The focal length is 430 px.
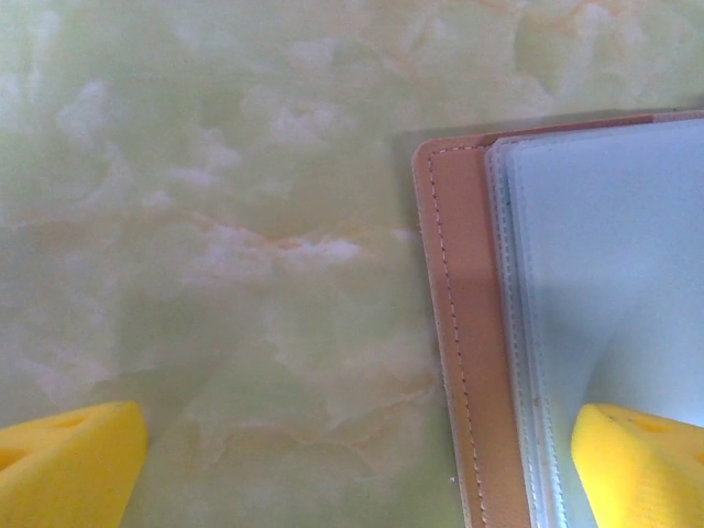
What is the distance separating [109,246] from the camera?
9.8 cm

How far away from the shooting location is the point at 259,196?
10.1 centimetres

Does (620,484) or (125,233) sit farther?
(125,233)

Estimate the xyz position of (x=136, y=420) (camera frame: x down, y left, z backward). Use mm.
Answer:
(34, 46, -92)

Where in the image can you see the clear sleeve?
(616, 276)

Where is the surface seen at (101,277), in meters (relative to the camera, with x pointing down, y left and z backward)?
(0.003, 0.057, -0.097)

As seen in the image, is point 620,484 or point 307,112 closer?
point 620,484

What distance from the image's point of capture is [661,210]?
98 mm

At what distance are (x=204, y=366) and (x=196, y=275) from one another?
0.02 meters

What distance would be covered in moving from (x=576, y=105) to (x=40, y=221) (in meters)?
0.13

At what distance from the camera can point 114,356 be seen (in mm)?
96

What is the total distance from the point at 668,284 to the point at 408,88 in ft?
0.25

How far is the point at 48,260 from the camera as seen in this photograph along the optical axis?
0.10m

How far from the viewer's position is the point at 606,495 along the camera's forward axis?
8.3 centimetres

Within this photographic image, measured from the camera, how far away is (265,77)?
0.10m

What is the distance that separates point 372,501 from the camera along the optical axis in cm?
9.8

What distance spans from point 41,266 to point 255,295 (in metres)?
0.05
